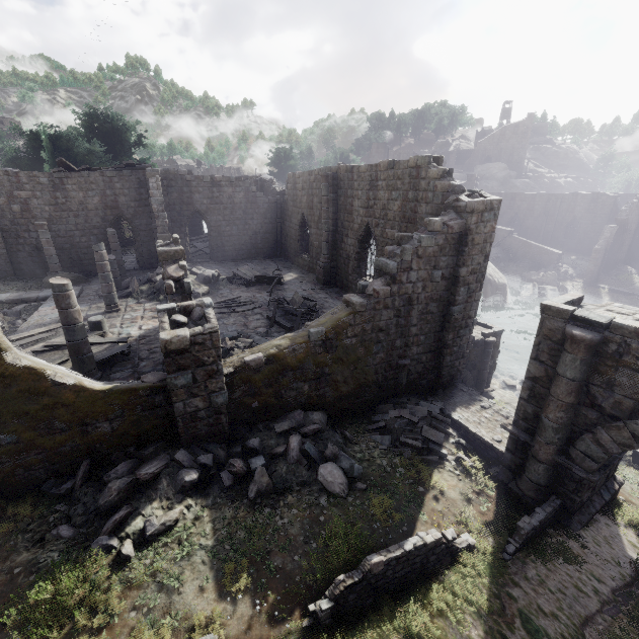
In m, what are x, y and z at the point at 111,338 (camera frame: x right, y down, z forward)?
(-7.96, 0.74, 12.38)

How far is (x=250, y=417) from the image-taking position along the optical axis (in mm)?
10004

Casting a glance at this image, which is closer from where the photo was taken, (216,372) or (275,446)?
(216,372)

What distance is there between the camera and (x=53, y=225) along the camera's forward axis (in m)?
21.6

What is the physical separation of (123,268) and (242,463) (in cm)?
1863

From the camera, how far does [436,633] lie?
5.78 m

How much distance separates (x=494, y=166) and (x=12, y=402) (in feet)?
285

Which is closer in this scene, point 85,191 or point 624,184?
point 85,191

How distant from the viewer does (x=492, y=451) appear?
10.4 metres

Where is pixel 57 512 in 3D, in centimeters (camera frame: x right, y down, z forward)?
(-606, 447, 748)

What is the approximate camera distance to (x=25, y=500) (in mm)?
7703

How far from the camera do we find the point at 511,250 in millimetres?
39990

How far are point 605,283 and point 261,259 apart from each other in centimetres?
3410

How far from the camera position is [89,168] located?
21527 millimetres

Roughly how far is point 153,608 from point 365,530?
178 inches

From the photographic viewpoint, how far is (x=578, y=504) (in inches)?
330

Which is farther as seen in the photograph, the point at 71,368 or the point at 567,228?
the point at 567,228

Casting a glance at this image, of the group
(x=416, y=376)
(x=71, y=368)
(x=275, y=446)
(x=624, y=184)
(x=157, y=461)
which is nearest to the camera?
(x=157, y=461)

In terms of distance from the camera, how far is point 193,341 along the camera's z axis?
26.2 ft

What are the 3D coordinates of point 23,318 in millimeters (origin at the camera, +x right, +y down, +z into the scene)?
(-14480, -52, 15784)

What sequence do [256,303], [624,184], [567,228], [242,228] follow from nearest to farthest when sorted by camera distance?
[256,303] < [242,228] < [567,228] < [624,184]

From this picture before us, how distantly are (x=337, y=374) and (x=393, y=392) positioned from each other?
294 cm

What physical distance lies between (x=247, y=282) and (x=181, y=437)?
13.6 m
